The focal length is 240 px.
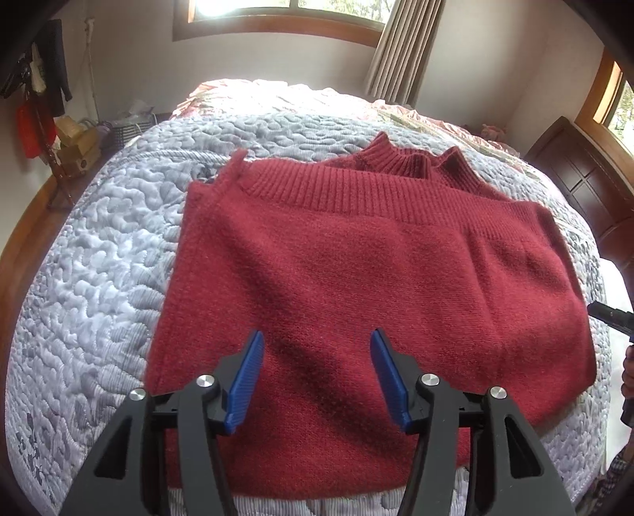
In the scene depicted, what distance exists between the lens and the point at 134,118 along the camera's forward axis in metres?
1.144

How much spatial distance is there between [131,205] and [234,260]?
16.1 centimetres

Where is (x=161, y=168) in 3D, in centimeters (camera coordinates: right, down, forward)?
(-17.6, -11.4, 21.7)

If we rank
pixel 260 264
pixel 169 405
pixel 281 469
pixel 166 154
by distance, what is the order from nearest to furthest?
pixel 169 405
pixel 281 469
pixel 260 264
pixel 166 154

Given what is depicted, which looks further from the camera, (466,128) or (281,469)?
(466,128)

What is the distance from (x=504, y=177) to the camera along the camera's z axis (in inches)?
11.11

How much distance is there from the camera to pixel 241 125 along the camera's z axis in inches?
10.52

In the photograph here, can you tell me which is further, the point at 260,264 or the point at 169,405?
the point at 260,264

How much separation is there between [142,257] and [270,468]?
17.9 cm

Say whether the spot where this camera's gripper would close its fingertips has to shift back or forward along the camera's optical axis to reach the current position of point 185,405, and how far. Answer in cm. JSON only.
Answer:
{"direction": "back", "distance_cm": 7.0}

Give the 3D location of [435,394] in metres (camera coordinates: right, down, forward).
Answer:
(0.039, 0.041, 0.067)

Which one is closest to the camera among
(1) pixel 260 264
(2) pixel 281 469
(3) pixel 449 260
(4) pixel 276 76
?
(2) pixel 281 469

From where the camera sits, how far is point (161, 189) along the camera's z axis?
213 millimetres

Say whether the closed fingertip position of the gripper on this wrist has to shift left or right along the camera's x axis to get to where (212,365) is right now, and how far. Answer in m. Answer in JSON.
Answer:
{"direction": "left", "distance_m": 0.055}

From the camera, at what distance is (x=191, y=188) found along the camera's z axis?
0.190 meters

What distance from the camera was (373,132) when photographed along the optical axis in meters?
0.290

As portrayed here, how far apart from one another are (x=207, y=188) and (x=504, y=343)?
0.294 m

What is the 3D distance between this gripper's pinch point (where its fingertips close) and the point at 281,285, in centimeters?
4.0

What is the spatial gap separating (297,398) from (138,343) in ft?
0.359

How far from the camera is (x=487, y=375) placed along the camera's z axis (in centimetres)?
14.0

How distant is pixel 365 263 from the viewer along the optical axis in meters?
0.179

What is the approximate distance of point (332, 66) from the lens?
1.173 metres

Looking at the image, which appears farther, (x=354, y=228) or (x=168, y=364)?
(x=354, y=228)

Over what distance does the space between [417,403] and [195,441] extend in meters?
0.070

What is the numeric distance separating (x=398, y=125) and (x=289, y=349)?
106.0 centimetres

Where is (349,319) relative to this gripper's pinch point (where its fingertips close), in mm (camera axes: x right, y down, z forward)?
(21, -4, 21)

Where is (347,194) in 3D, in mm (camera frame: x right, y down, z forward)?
(29, -70, 220)
